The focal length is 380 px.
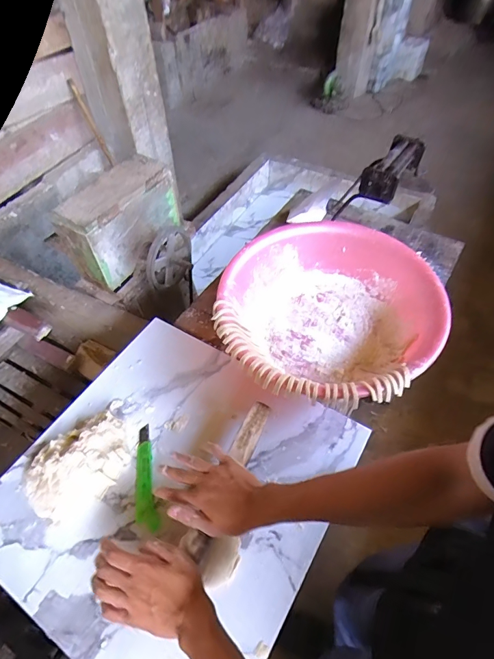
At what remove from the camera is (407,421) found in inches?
60.79

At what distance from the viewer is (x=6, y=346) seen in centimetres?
116.2

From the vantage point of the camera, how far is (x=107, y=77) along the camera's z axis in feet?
5.403

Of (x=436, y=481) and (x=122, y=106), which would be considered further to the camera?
(x=122, y=106)

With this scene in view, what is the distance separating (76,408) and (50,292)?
24.26 inches

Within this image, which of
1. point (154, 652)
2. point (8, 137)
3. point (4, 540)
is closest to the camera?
point (154, 652)

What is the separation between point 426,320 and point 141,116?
1685 mm

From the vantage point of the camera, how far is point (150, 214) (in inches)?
45.77

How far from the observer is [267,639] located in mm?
500

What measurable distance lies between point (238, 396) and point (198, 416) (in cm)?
8.2

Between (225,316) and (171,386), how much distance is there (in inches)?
6.96

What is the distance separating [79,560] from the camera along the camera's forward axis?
56.7cm

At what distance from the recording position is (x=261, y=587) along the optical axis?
1.761ft

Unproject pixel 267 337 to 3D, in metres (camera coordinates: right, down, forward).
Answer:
(0.044, 0.017, 0.800)

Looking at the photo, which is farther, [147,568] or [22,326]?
[22,326]

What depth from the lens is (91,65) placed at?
5.388ft

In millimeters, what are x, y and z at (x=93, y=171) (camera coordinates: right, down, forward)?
(-753, -773, 1868)

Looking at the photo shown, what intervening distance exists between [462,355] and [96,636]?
169.6cm

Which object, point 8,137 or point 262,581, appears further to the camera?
point 8,137

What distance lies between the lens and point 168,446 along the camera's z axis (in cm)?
66.5

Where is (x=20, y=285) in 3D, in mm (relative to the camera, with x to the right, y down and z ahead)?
(-740, -144, 1247)

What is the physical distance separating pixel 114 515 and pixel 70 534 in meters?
0.068

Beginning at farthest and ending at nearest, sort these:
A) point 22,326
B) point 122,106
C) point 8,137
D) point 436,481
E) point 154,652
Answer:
point 122,106
point 8,137
point 22,326
point 154,652
point 436,481
